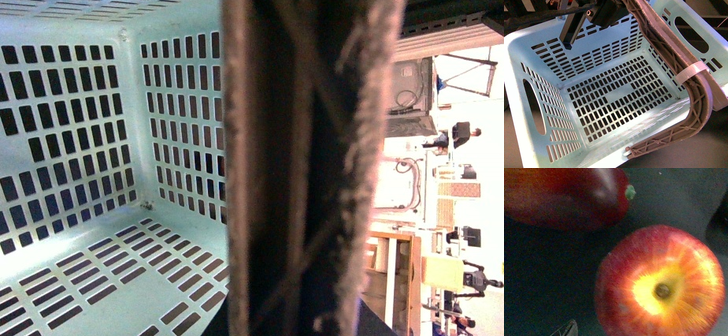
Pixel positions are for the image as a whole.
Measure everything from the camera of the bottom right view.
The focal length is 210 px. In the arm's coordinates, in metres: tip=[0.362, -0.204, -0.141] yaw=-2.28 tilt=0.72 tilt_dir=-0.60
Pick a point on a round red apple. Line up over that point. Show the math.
Round red apple: at (660, 291)
Where the gripper would land: (661, 328)
Error right in the image ≈ 0.000 m
Error up in the image ≈ 0.018 m
Image right, in the arm's axes = (cos(yaw), sin(yaw)) = (cos(-2.28), sin(-2.28)) = (-0.651, -0.759)
Image up, in the arm's axes = (-sin(yaw), cos(yaw)) = (0.759, -0.651)
Move = error right × image right + error up × image up = 0.000 × (-0.651, -0.759) + 0.018 × (0.759, -0.651) = (0.014, -0.012) m
Goal = tip + move = (0.362, -0.204) + (0.014, -0.012) = (0.376, -0.216) m
Distance to move = √(0.014² + (-0.012)²) = 0.018 m
Lined up before moving (within 0.02 m)? 0.018 < 0.02, so yes
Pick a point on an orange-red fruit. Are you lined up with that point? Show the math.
Orange-red fruit: at (556, 185)
Where the gripper would land: (661, 328)
Error right in the image ≈ -0.059 m
Error up in the image ≈ 0.078 m
Image right, in the arm's axes = (cos(yaw), sin(yaw)) = (cos(-2.28), sin(-2.28)) = (-0.651, -0.759)
Image up, in the arm's axes = (-sin(yaw), cos(yaw)) = (0.759, -0.651)
Move = error right × image right + error up × image up = -0.059 × (-0.651, -0.759) + 0.078 × (0.759, -0.651) = (0.098, -0.006) m
Goal = tip + move = (0.362, -0.204) + (0.098, -0.006) = (0.460, -0.210) m
Distance to move = √(0.098² + (-0.006)²) = 0.098 m
Lined up (within 0.02 m)? 0.098 ≥ 0.02, so no
